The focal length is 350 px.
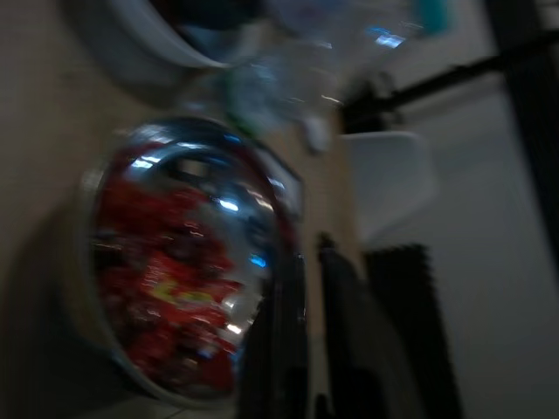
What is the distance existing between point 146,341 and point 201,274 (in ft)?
0.217

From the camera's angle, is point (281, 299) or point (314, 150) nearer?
point (281, 299)

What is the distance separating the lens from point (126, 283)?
228mm

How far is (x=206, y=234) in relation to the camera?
28.6 centimetres

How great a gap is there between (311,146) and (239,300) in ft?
1.286

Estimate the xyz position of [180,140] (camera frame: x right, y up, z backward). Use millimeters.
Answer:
(-72, 49, -261)

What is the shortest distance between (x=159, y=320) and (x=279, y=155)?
328 millimetres

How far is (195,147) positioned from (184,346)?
14.5 cm

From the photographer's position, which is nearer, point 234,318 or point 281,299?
point 281,299

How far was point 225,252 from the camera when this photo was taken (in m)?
0.296

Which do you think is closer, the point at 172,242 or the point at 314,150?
the point at 172,242

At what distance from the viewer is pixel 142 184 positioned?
24.7 cm

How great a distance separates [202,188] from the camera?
291 millimetres

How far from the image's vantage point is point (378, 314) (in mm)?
81

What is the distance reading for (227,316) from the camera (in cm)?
27.3

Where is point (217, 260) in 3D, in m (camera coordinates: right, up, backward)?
(-0.049, -0.043, -0.287)

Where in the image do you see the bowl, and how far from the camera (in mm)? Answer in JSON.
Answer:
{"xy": [167, 263], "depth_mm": 255}

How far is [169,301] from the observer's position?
246 millimetres
